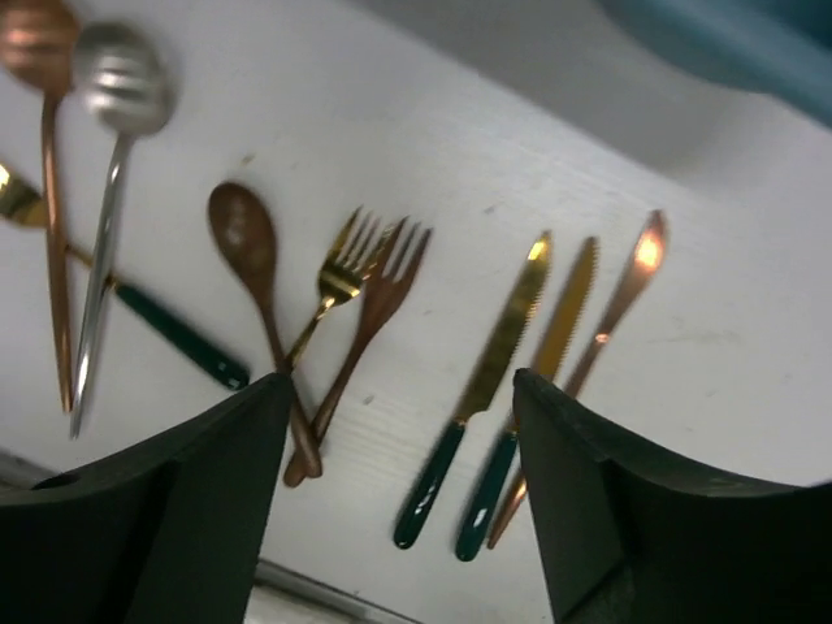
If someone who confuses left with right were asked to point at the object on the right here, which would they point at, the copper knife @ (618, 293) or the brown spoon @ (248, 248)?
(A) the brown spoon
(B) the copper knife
A
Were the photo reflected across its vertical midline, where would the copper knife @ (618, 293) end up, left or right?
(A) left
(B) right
A
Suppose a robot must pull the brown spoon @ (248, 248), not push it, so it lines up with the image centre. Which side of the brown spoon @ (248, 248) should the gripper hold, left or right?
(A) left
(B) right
B
